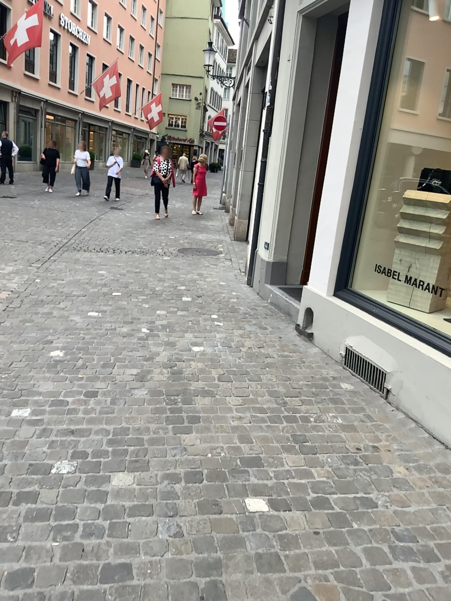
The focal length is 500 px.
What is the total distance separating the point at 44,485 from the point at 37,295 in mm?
2970

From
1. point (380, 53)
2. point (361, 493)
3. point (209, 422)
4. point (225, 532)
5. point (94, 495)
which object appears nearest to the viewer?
point (225, 532)

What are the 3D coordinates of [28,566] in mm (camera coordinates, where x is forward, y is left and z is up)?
(1677, 658, -911)

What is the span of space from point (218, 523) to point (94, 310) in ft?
9.50

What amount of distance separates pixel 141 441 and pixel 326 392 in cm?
128

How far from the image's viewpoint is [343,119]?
369cm

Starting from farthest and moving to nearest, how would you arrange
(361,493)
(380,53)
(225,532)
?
(380,53), (361,493), (225,532)

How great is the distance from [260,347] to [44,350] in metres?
1.59

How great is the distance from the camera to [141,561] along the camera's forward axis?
1.73 metres

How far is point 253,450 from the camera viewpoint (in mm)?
2469

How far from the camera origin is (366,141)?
3668 millimetres

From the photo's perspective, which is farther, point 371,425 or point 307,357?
point 307,357

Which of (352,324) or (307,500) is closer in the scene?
(307,500)

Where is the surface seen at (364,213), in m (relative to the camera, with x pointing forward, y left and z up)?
(3.83, -1.07, 0.61)

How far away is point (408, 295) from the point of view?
3617mm

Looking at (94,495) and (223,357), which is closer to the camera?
(94,495)

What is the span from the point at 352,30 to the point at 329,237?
1.48 meters

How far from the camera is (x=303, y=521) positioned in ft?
6.55

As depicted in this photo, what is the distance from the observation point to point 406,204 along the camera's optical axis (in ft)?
11.5

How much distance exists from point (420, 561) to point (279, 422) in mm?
1052

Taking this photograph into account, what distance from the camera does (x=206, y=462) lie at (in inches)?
92.0

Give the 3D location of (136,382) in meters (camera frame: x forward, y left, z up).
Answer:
(3.13, 0.55, -0.56)

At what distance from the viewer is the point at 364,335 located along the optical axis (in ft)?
11.1
